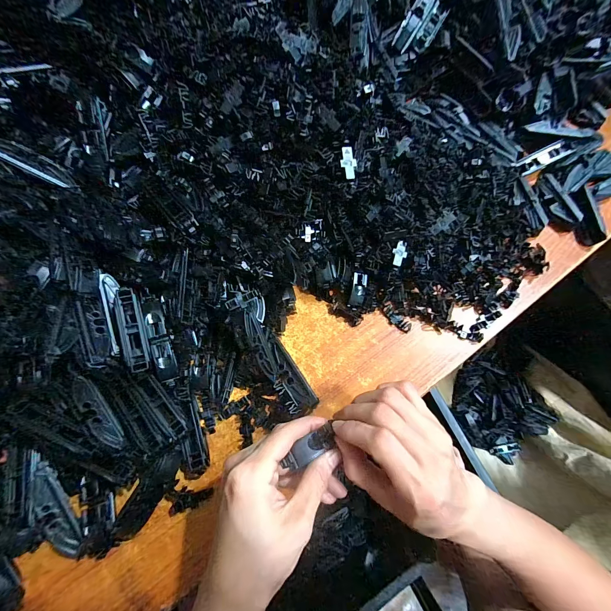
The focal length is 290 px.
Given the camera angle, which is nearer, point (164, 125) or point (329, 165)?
point (329, 165)

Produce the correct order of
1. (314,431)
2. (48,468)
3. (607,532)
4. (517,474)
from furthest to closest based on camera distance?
(517,474)
(607,532)
(48,468)
(314,431)

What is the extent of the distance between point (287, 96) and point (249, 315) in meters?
0.191

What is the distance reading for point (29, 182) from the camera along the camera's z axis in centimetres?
28.1

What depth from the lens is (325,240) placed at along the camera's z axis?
28.2cm

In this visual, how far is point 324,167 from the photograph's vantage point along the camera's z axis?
0.842 ft

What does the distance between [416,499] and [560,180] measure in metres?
0.391

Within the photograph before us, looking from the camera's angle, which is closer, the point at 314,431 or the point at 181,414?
the point at 314,431

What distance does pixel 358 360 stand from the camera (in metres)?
0.295

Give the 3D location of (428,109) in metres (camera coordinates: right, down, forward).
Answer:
(0.165, -0.263, 0.391)

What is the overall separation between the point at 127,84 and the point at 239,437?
14.33 inches

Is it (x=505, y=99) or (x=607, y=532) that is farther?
(x=607, y=532)

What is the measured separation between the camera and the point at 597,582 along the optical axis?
0.239 meters

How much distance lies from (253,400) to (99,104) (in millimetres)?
346

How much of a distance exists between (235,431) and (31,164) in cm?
32.2

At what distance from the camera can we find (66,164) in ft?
1.006

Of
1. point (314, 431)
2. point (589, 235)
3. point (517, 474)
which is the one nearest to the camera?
point (314, 431)

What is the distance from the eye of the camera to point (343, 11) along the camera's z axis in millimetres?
390

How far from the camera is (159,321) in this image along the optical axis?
0.855ft

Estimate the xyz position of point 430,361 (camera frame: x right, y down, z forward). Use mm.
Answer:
(125, 56, 291)

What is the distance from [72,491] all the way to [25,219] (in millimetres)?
249

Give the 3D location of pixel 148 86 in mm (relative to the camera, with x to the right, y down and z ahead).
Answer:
(-158, -221, 293)

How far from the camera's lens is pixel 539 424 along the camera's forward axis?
2.351ft
